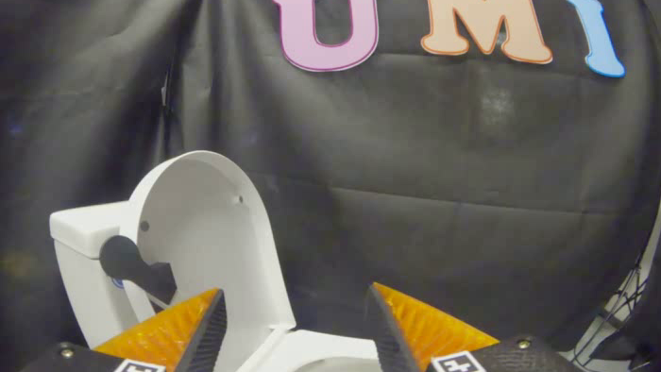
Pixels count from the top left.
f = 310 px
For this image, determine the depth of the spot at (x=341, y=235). It's about 76.9 centimeters away.
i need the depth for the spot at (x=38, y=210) Maybe 40.5 centimeters.
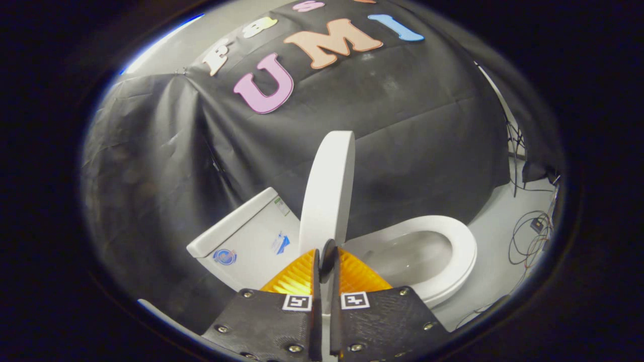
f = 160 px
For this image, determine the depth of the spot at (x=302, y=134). It's about 67.8 centimeters away.
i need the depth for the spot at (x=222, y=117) Maybe 70.9 centimeters.
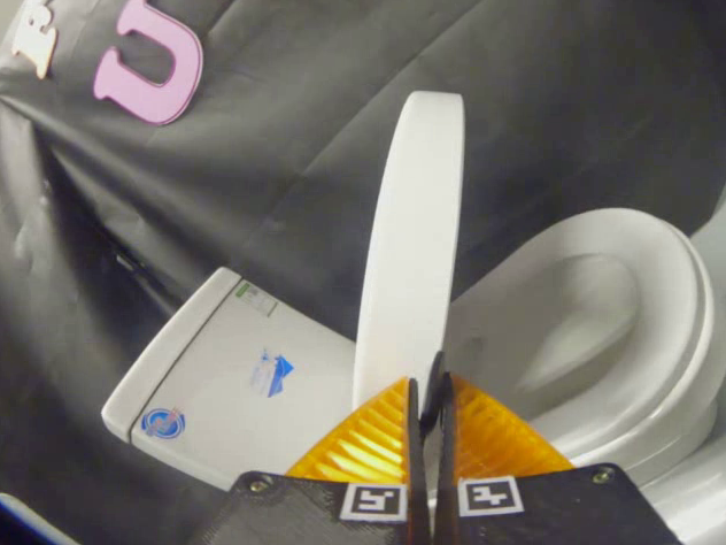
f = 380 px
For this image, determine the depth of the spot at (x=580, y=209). It's about 60.8 centimeters away.
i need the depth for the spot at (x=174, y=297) Maybe 79.5 centimeters.
